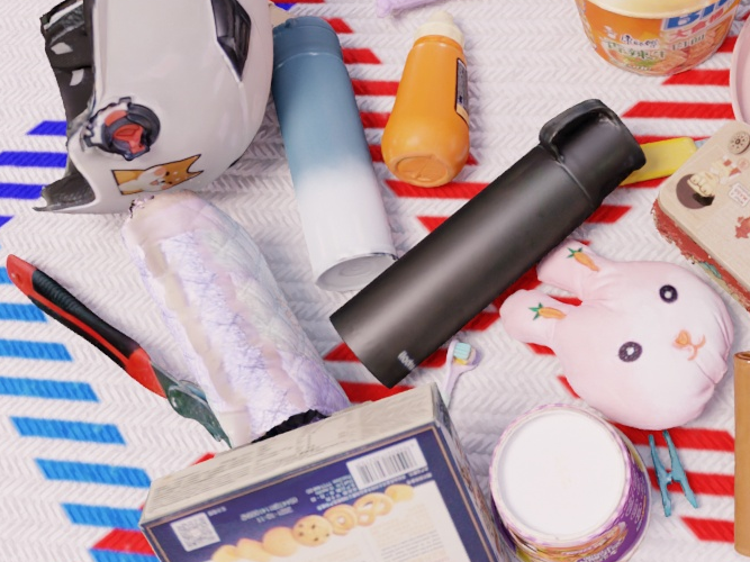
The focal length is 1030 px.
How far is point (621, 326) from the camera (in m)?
0.682
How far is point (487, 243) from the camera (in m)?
0.686
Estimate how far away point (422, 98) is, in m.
0.766
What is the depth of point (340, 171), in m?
0.751
